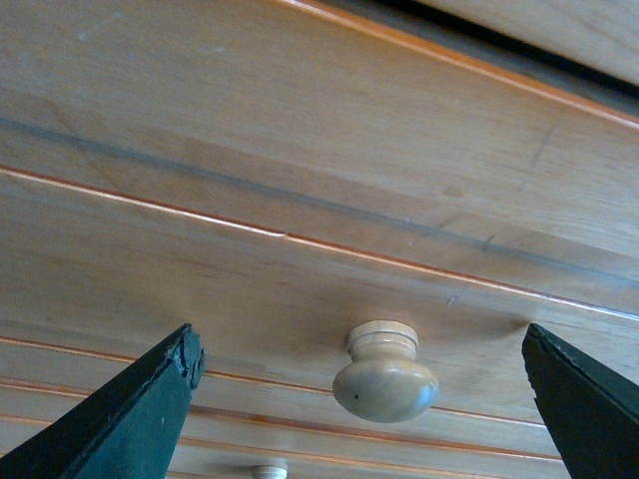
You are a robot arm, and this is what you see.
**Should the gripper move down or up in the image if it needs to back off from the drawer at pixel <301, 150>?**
down

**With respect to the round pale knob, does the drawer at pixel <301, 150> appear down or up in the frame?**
up

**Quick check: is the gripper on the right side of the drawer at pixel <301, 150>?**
yes

